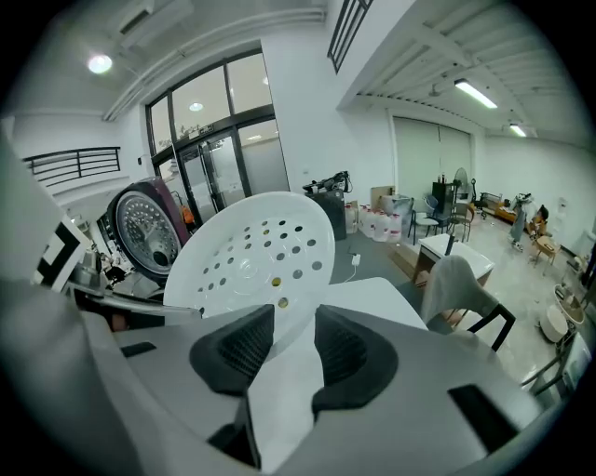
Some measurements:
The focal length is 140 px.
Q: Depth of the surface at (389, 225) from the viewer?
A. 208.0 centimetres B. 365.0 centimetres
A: A
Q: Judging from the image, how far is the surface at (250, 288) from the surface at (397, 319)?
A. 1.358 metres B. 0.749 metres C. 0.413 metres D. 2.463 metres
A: C
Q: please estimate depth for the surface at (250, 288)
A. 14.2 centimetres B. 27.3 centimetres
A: A
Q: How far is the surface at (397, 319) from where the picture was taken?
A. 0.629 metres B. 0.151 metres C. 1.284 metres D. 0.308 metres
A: D
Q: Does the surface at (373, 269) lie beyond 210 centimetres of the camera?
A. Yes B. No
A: B
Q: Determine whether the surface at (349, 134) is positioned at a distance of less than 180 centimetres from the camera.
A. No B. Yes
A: A
